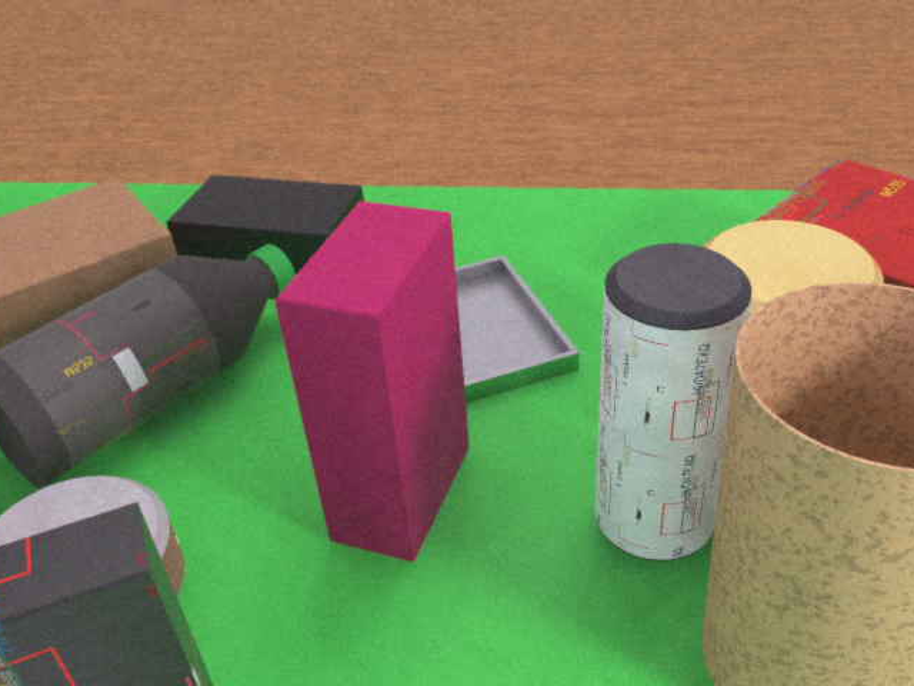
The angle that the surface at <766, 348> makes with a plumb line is 1 degree.
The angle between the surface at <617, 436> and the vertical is 0 degrees.
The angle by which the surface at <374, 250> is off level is 0 degrees.
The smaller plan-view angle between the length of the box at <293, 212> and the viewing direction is 72 degrees.
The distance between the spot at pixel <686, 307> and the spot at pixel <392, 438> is 12.4cm.
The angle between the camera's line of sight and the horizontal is 38 degrees.
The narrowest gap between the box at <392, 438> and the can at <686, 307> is 7.0cm.
